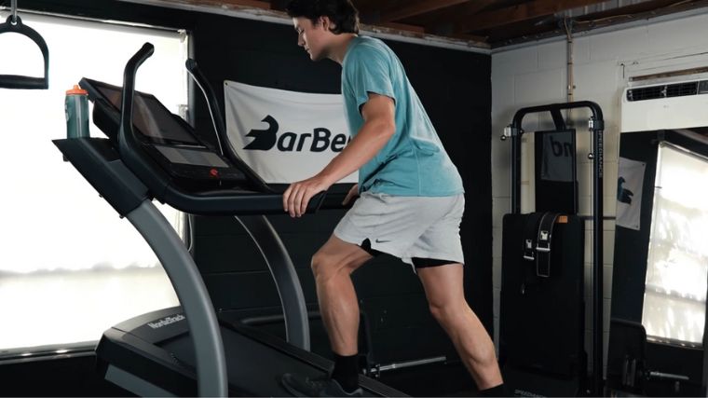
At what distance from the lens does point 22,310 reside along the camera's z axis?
3572 mm

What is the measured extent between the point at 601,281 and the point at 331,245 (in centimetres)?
263

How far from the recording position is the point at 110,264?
3.83m

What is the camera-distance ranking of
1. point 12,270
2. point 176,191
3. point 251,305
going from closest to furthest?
point 176,191
point 12,270
point 251,305

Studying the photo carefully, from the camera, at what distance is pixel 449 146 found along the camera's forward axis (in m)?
5.27

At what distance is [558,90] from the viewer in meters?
5.03

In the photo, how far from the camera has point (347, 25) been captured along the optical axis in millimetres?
2568

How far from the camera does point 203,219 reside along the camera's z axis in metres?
4.17

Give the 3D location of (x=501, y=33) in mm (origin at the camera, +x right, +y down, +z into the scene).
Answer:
(993, -1115, 5215)

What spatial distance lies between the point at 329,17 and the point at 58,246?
1910 millimetres

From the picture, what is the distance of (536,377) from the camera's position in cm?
461

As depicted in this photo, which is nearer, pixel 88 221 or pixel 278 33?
pixel 88 221

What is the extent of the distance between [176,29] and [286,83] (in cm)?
74

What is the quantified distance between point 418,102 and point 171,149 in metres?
0.82

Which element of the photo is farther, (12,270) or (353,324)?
(12,270)

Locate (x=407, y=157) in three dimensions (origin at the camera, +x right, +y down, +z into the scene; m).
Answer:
(0.17, -0.13, 2.45)

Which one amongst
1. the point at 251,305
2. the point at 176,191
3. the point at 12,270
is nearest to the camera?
the point at 176,191

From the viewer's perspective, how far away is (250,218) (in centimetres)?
287

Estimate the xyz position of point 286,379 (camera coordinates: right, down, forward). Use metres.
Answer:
(-0.22, 0.59, 2.55)

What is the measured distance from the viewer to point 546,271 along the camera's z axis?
4500 millimetres

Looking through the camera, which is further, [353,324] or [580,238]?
[580,238]

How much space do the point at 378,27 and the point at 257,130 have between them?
1.13 meters

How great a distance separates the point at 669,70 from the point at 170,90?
277 cm
